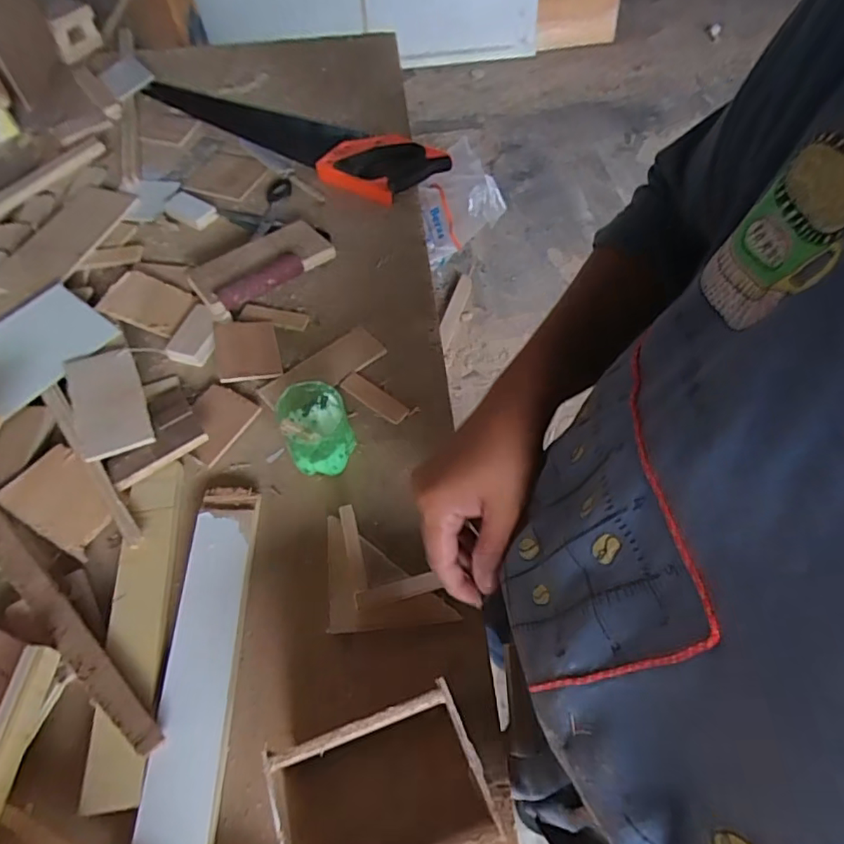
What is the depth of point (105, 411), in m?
0.505
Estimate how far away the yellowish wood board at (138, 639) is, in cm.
41.5
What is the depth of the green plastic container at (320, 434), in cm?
47.2
